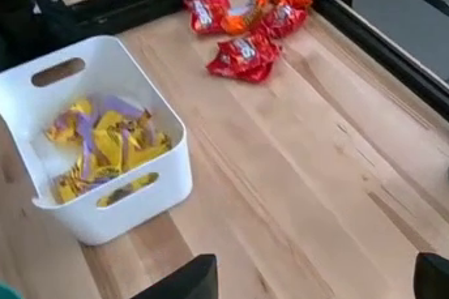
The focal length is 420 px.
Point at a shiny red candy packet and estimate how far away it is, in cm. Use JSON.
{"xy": [243, 62], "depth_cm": 51.8}
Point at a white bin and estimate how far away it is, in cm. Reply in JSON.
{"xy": [29, 105], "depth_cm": 45.0}
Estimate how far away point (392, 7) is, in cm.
208.3
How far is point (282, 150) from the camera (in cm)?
46.5
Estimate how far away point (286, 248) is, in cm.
39.9
